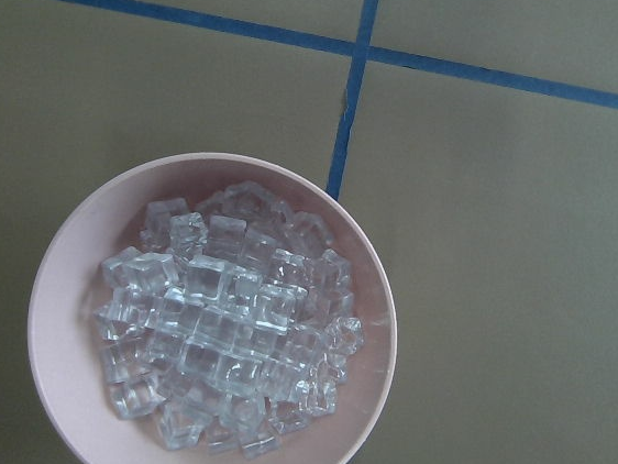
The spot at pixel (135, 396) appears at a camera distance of 329 mm.
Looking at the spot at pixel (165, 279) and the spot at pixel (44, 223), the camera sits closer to the spot at pixel (165, 279).
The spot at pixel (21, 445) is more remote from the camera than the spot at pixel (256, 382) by 62 mm.
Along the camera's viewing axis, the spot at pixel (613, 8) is 355 mm out.
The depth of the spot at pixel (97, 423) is 308 mm.
